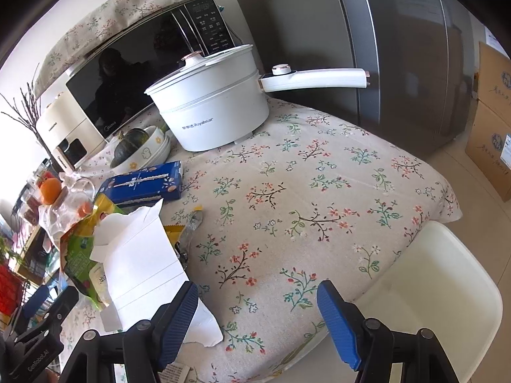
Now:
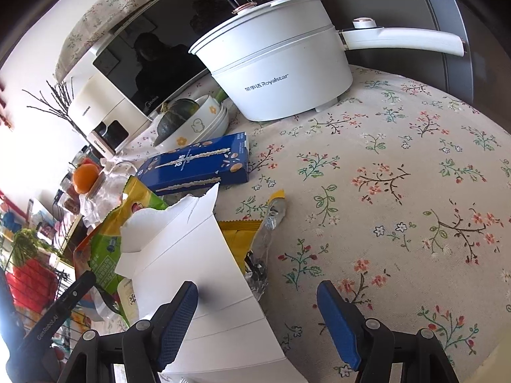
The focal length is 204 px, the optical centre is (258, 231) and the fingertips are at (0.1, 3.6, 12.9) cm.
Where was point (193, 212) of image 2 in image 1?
[147, 216]
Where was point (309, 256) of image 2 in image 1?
[214, 244]
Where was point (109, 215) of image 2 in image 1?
[82, 221]
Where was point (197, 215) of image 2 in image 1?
[149, 218]
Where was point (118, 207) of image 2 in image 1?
[89, 215]
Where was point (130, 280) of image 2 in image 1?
[101, 264]
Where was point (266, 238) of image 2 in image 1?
[188, 235]
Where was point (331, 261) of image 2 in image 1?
[226, 246]
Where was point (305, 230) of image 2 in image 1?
[213, 228]
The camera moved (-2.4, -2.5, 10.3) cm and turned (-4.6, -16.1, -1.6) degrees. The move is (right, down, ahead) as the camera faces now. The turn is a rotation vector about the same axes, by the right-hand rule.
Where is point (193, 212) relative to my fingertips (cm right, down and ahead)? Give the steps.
Same point in image 1: (147, 216)
Lens distortion: too large to triangulate
Depth by eye ≈ 14.6 cm
Right of the camera ≈ -4.8 cm
Down from the camera ≈ -1.4 cm
Offset = (right, down, depth) - fingertips = (-4.8, -1.4, 14.6) - (0.1, 3.6, 12.9) = (-4.9, -5.0, 1.7) cm
Between the fingers? no
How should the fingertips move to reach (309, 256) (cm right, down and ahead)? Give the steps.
Same point in image 1: (214, 244)
Lens distortion: too large to triangulate
Depth by eye ≈ 15.7 cm
Right of the camera = (x - centre x) * depth / focal length = (309 - 258) * 15.7 / 204 = 3.9 cm
Down from the camera = (y - centre y) * depth / focal length = (256 - 231) * 15.7 / 204 = 1.9 cm
Offset = (right, down, depth) - fingertips = (3.9, 1.9, 15.7) - (0.1, 3.6, 12.9) = (3.8, -1.7, 2.8) cm
Between the fingers? no
